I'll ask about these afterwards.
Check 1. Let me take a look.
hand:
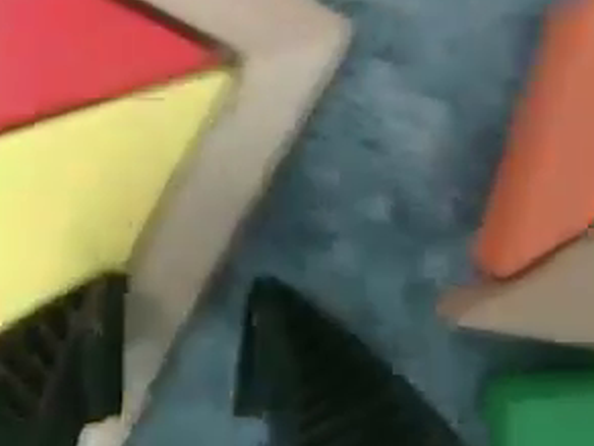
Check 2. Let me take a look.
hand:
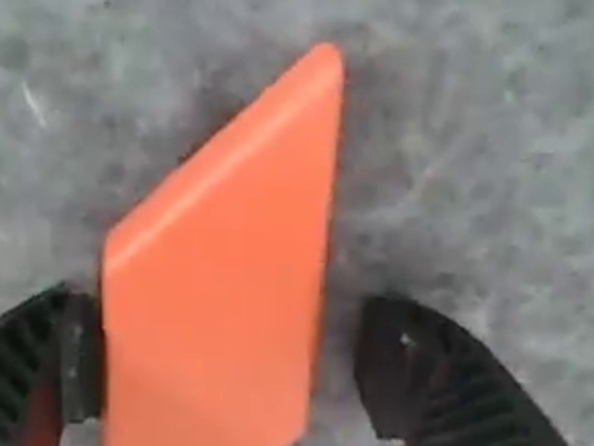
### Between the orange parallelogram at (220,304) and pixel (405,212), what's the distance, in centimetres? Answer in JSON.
{"value_cm": 2.3}

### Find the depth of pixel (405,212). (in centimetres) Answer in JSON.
{"value_cm": 10.8}

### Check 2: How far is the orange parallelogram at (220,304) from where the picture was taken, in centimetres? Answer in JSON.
{"value_cm": 10.5}

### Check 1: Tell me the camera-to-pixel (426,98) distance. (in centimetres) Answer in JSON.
{"value_cm": 12.3}

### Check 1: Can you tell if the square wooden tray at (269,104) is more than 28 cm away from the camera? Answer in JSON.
{"value": false}

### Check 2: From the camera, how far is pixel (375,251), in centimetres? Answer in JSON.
{"value_cm": 10.9}

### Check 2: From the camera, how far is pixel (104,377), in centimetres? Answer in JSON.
{"value_cm": 10.9}

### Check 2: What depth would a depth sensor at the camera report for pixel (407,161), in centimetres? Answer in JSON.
{"value_cm": 10.5}

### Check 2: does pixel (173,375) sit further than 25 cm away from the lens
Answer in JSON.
{"value": false}

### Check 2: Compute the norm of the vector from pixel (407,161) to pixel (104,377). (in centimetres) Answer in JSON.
{"value_cm": 4.3}

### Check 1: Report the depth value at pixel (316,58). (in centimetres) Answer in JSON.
{"value_cm": 11.0}

